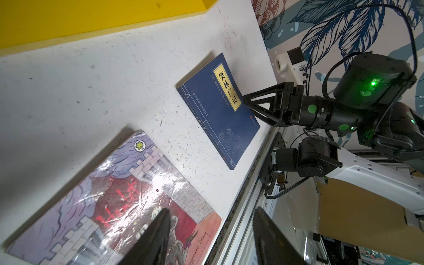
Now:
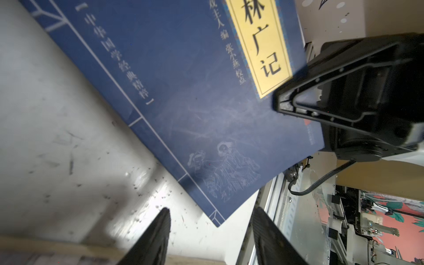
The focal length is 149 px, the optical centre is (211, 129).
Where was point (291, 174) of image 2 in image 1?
[267, 184]
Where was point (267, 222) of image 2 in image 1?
on the gripper
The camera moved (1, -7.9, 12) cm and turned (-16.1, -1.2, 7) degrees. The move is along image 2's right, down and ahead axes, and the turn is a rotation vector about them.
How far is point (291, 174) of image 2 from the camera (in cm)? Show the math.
Match in image 1: (267, 184)
Lens distortion: small
Without the rotation = (267, 184) rotated by (16.1, 1.2, -7) degrees = (271, 133)
Disparity in y = 133 − 174 = -41 px
Pixels from centre = 133 − 129 = 4 px
Depth = (focal length × move down − pixels from centre × move ahead) ÷ disparity = (149 × (-7.9) − 4 × 12) ÷ (-41) = (-1177.1 − 48) ÷ (-41) = -1225.1 ÷ (-41) = 29.9 cm
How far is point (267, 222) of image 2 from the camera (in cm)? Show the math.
Match in image 1: it moves with the camera, so can't triangulate
Estimated depth ≈ 7.7 cm
